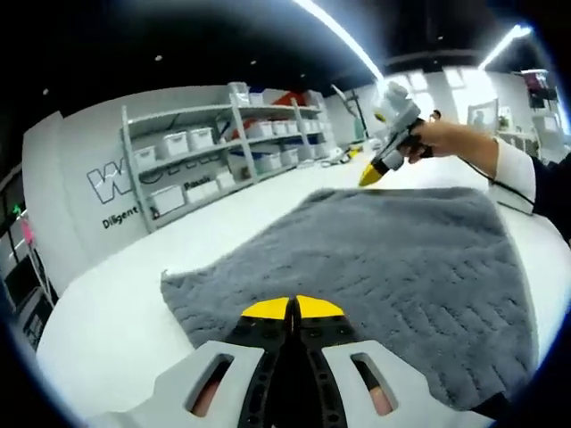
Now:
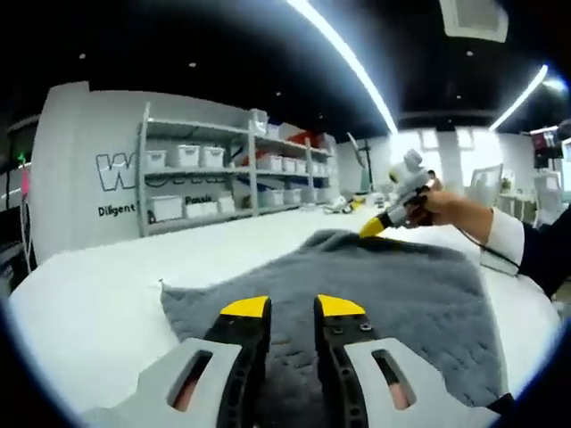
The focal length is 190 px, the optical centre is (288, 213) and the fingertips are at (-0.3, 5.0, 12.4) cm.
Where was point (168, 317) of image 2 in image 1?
[169, 306]
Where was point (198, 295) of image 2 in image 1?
[198, 277]
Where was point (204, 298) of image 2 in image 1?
[204, 278]
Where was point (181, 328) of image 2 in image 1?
[183, 314]
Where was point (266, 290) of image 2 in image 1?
[266, 259]
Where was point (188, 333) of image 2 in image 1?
[190, 320]
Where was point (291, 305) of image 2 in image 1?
[290, 269]
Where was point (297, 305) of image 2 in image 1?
[298, 268]
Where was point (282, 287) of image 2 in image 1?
[281, 252]
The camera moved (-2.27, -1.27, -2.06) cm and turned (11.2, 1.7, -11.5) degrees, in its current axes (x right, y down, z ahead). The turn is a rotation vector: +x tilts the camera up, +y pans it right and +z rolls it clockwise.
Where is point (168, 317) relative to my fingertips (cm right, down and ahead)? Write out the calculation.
Same point in image 1: (169, 306)
Lens distortion: too large to triangulate
Depth ≈ 15.8 cm
Right of the camera ≈ -13.7 cm
Down from the camera ≈ 11.8 cm
From the fingertips = (right, down, depth) − fingertips = (-13.7, 11.8, 15.8) − (-0.3, 5.0, 12.4) = (-13.4, 6.8, 3.4) cm
Would closing now pinch that exact spot? no
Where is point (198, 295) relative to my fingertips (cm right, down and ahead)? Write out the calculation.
Same point in image 1: (198, 277)
Lens distortion: significant, but it mostly cancels in the depth
Corrected for the turn = (198, 277) rotated by (-11.2, -1.7, 11.5) degrees = (167, 300)
Parallax in x = 167 − 198 = -31 px
Pixels from centre = 167 − 288 = -121 px
Depth = (focal length × move right − pixels from centre × move ahead) ÷ parallax = (190 × (-2.27) − (-121) × (-2.06)) ÷ (-31) = (-431.3 − 249.26) ÷ (-31) = -680.56 ÷ (-31) = 22.0 cm
Right of the camera ≈ -12.3 cm
Down from the camera ≈ 11.2 cm
From the fingertips = (right, down, depth) − fingertips = (-12.3, 11.2, 22.0) − (-0.3, 5.0, 12.4) = (-12.0, 6.2, 9.6) cm
Would closing now pinch that exact spot? no
